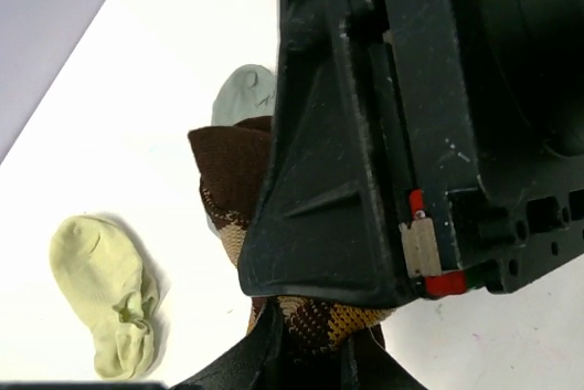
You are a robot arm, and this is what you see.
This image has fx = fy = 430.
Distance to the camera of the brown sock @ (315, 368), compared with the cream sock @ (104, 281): closer.
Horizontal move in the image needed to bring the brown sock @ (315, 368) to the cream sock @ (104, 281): left.
